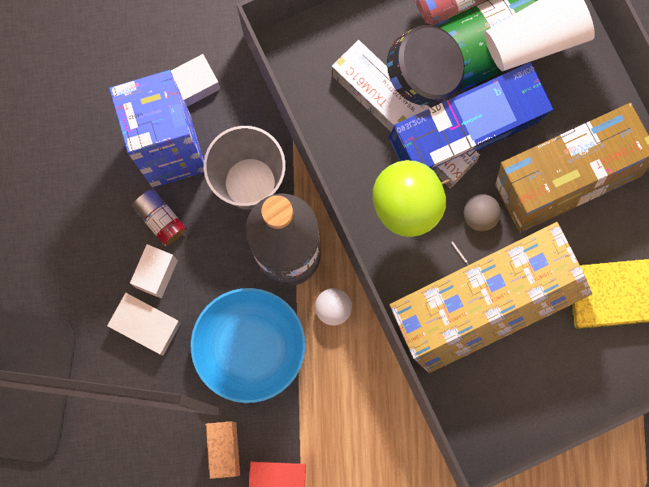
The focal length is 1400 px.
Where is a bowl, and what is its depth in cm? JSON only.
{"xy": [247, 345], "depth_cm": 163.2}
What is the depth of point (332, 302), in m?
1.599
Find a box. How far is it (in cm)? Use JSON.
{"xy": [491, 299], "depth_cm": 153.3}
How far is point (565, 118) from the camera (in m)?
1.667
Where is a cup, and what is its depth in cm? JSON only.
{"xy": [244, 165], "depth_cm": 166.3}
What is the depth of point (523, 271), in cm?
153.2
